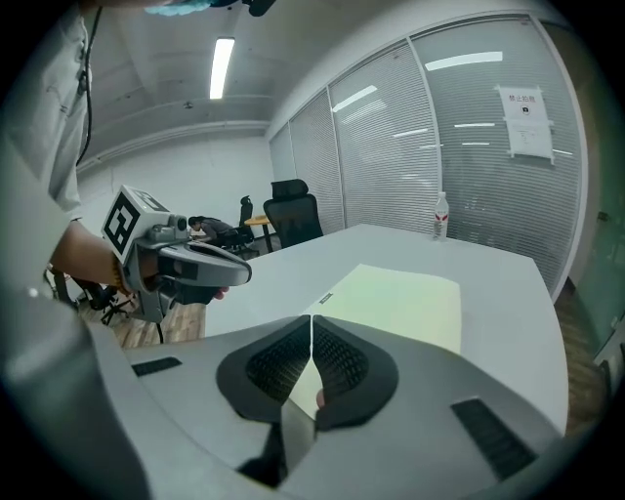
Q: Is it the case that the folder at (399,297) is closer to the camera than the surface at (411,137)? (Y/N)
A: Y
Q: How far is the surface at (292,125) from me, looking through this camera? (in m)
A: 2.04
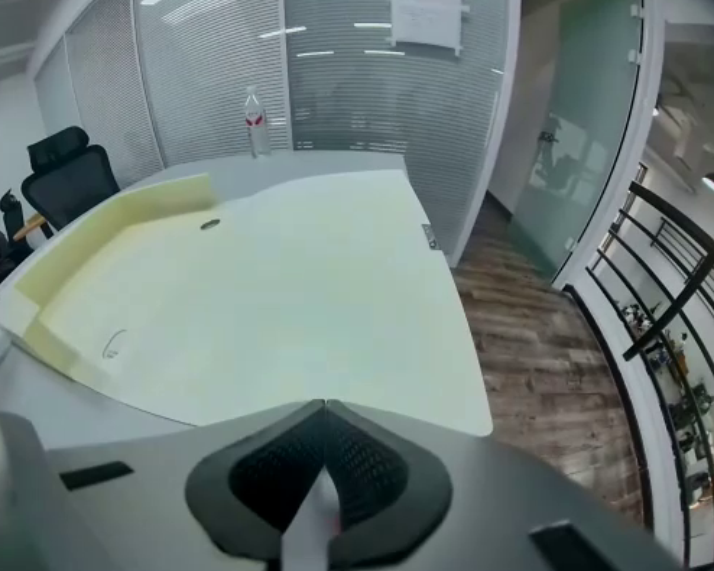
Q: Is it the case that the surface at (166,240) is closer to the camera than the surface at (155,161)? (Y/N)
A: Y
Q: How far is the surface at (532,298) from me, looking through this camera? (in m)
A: 1.32
